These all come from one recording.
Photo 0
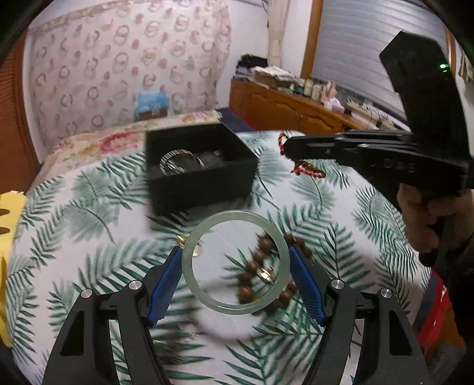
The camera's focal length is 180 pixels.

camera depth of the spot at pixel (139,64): 126.8 cm.
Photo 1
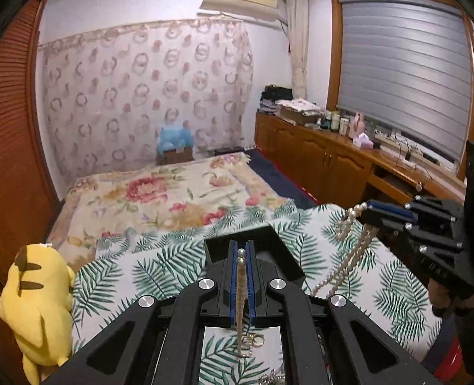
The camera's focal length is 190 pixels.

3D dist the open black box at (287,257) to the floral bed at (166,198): 85.2 cm.
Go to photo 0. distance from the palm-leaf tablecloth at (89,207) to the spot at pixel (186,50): 206.2 cm.
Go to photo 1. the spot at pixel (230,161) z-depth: 143.4 cm.
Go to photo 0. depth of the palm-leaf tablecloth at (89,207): 18.9 cm.
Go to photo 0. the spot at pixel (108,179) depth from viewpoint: 23.2 cm.
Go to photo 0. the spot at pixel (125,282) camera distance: 13.6 cm.
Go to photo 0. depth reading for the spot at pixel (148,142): 24.2 cm.
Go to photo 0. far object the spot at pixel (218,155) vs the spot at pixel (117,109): The spot at pixel (117,109).
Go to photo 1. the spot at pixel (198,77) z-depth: 174.3 cm.
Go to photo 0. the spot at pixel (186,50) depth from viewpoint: 140.1 cm.
